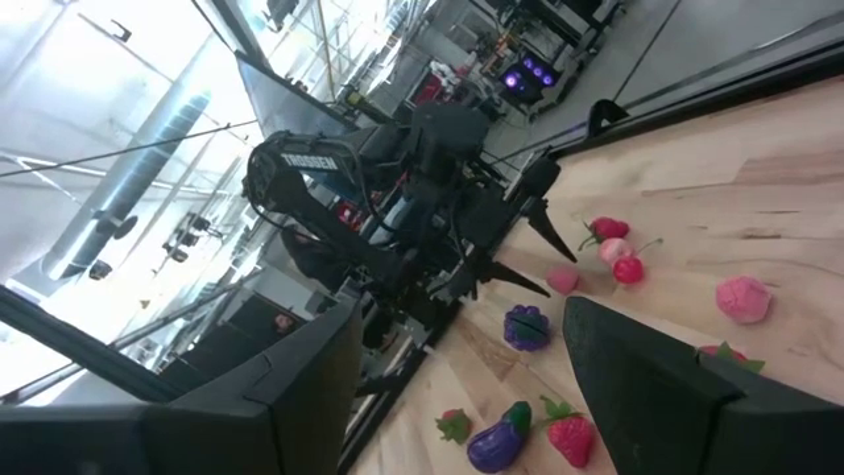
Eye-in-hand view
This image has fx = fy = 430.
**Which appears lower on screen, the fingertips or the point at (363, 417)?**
The point at (363, 417).

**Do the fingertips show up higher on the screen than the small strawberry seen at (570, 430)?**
Yes.

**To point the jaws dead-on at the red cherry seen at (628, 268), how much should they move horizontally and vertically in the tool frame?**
6.7 inches right, then 4.0 inches down.

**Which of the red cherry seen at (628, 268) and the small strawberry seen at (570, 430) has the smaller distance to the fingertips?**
The small strawberry.

